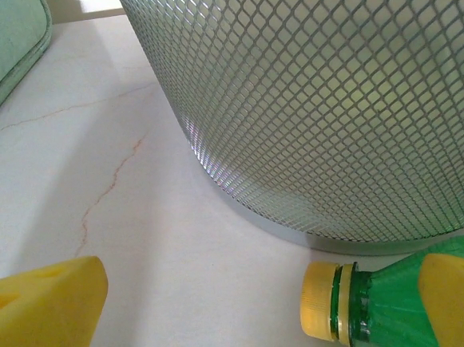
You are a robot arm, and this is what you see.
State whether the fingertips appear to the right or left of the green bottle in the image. left
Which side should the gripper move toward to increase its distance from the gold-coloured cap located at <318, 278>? left
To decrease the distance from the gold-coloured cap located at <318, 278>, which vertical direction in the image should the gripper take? down
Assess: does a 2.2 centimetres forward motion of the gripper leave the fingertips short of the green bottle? No.
